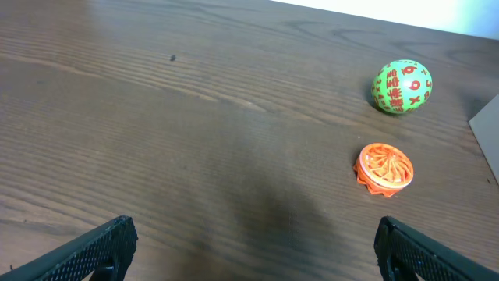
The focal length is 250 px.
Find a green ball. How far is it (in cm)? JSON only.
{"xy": [402, 85], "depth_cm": 28.9}
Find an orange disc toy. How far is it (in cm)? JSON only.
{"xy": [383, 168], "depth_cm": 24.2}
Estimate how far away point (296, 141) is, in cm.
28.7
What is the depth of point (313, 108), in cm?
32.7
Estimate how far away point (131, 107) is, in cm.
29.9
